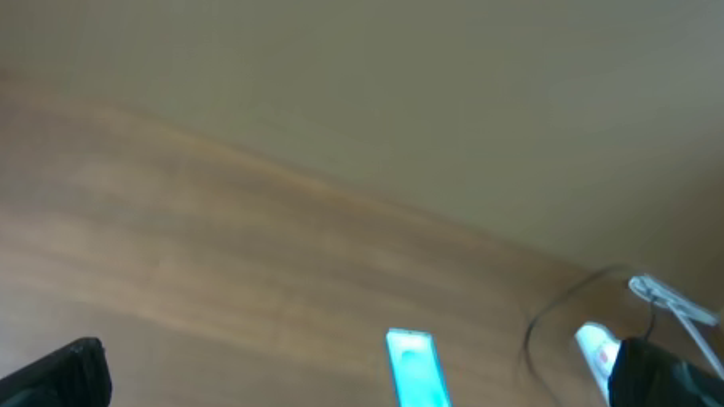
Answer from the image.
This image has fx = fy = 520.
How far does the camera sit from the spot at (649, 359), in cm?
The spot at (649, 359) sits about 8.5cm away.

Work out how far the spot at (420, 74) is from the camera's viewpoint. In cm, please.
I'd estimate 80.7cm.

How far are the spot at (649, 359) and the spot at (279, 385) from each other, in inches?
I get 21.5in.

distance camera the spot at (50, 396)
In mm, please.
79mm from the camera.

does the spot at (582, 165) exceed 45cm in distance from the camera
Yes.

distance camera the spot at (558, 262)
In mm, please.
Looks like 1026mm.

